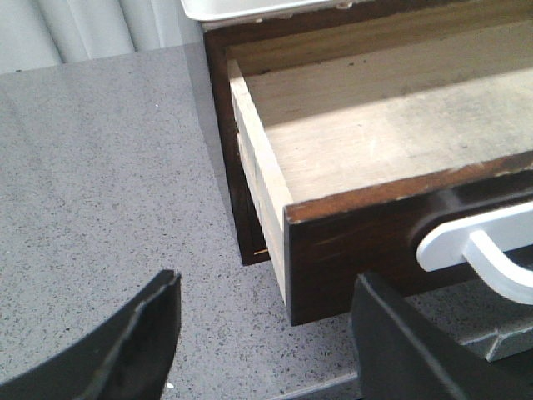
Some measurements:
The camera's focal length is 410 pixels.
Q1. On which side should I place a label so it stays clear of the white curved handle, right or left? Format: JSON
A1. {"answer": "left"}

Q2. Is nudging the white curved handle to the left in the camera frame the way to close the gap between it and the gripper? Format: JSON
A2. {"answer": "yes"}

